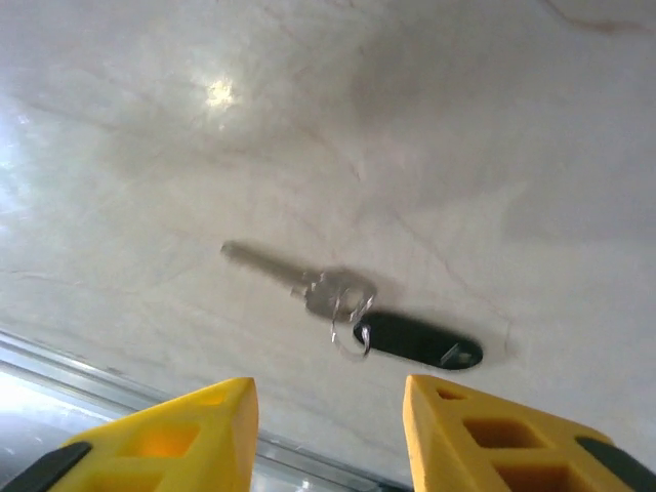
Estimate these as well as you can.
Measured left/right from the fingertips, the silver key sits 4 millimeters right.
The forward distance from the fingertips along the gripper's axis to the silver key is 49 millimeters.
